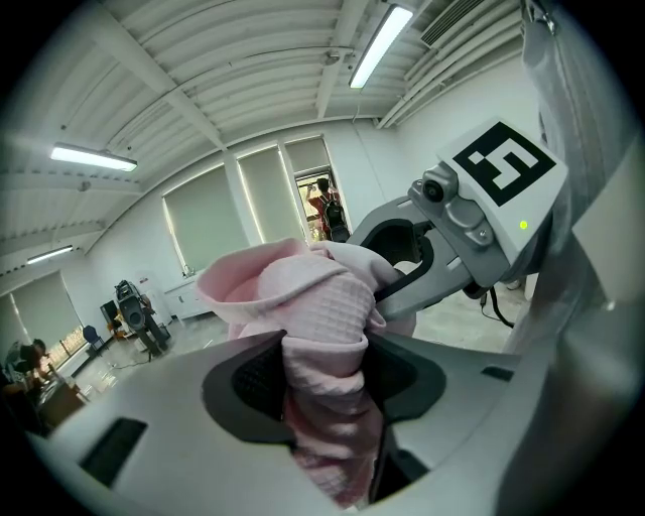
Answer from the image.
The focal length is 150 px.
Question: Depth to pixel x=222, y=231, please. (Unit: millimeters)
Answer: That's 2479 millimeters.

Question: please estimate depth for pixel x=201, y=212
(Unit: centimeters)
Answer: Around 232.1 centimeters.

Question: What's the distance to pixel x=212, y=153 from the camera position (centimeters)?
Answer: 204.1 centimeters or so.

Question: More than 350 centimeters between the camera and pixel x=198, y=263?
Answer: No

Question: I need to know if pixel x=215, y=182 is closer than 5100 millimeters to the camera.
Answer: Yes

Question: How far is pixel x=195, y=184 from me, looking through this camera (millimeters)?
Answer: It's 2182 millimeters away.

